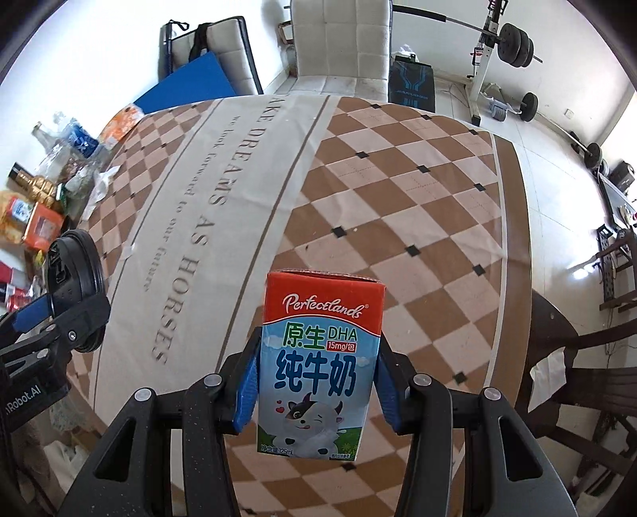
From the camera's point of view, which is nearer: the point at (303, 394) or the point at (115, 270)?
point at (303, 394)
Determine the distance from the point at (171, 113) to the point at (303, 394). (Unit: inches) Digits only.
24.9
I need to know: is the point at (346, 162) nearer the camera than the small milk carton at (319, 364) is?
Nope.
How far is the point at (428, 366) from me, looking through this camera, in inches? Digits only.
8.4
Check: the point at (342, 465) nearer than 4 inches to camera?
Nope.
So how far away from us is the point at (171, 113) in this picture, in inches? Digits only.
16.4
